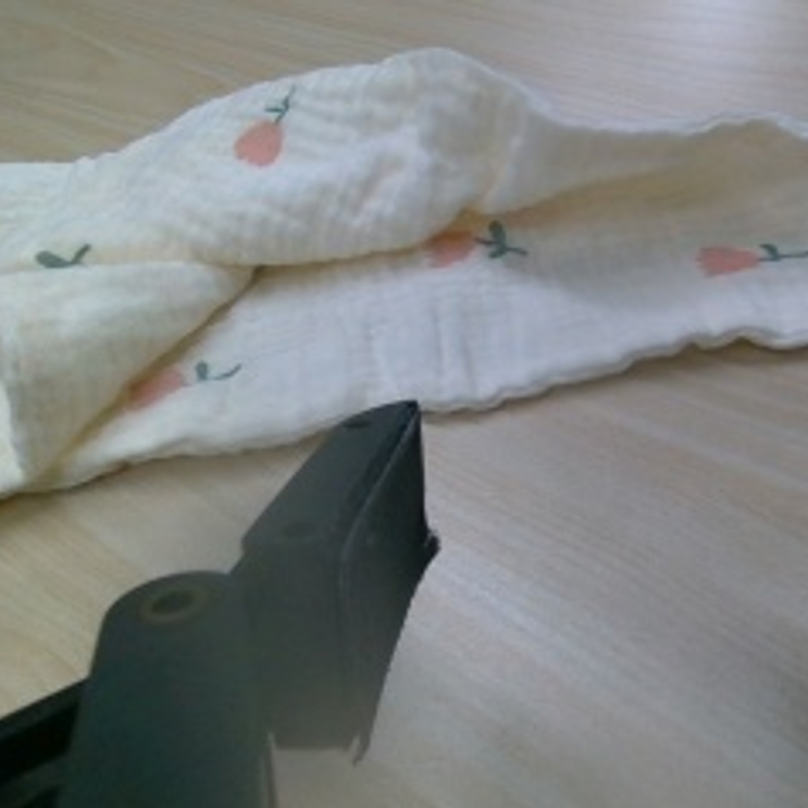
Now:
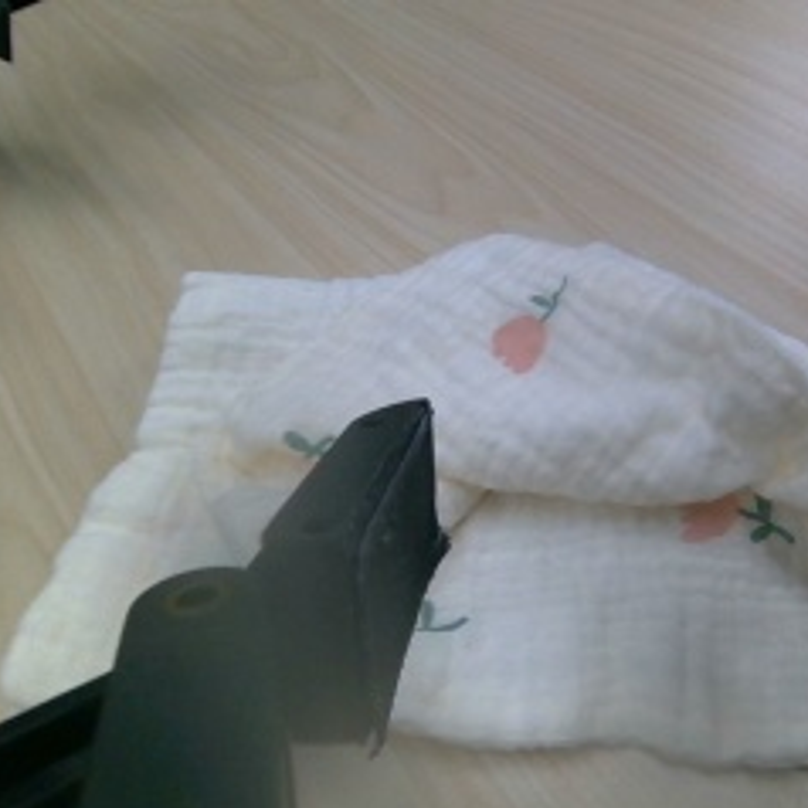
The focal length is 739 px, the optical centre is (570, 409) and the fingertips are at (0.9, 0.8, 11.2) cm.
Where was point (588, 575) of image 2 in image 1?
[351, 313]
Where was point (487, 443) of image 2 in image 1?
[236, 215]
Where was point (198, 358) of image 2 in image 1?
out of view
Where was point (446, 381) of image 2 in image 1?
[193, 182]
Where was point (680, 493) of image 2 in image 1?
[416, 219]
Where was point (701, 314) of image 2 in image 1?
[402, 65]
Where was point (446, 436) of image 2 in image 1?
[197, 218]
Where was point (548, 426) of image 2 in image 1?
[289, 188]
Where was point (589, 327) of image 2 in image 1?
[318, 116]
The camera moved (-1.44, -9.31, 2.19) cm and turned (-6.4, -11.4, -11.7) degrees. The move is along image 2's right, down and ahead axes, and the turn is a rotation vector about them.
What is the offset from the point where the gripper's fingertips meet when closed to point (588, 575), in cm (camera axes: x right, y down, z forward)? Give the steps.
In image 1: (351, 313)
Lens distortion: small
Without the rotation = (351, 313) rotated by (6.4, 11.4, 11.7) degrees = (532, 205)
Parallax in y = 205 − 575 = -370 px
Pixels from centre = 205 − 409 = -204 px
Depth = (focal length × move down − pixels from centre × move ahead) ÷ parallax = (739 × (-9.31) − (-204) × 2.19) ÷ (-370) = (-6880.09 − (-446.76)) ÷ (-370) = -6433.33 ÷ (-370) = 17.4 cm
Right of the camera = (x − centre x) × depth ÷ focal length = (588 − 570) × 17.4 ÷ 739 = 0.4 cm
Down from the camera = (y − centre y) × depth ÷ focal length = (575 − 409) × 17.4 ÷ 739 = 3.9 cm
From the fingertips = (right, down, depth) − fingertips = (0.4, 3.9, 17.4) − (0.9, 0.8, 11.2) = (-0.5, 3.1, 6.2) cm
Between the fingers? no
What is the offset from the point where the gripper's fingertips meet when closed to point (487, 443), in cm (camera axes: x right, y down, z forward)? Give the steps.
In image 1: (236, 215)
Lens distortion: small
Without the rotation = (236, 215) rotated by (6.4, 11.4, 11.7) degrees = (442, 90)
Parallax in y = 90 − 443 = -353 px
Pixels from centre = 90 − 409 = -319 px
Depth = (focal length × move down − pixels from centre × move ahead) ÷ parallax = (739 × (-9.31) − (-319) × 2.19) ÷ (-353) = (-6880.09 − (-698.61)) ÷ (-353) = -6181.48 ÷ (-353) = 17.5 cm
Right of the camera = (x − centre x) × depth ÷ focal length = (487 − 570) × 17.5 ÷ 739 = -2.0 cm
Down from the camera = (y − centre y) × depth ÷ focal length = (443 − 409) × 17.5 ÷ 739 = 0.8 cm
From the fingertips = (right, down, depth) − fingertips = (-2.0, 0.8, 17.5) − (0.9, 0.8, 11.2) = (-2.9, 0.0, 6.3) cm
Between the fingers? no
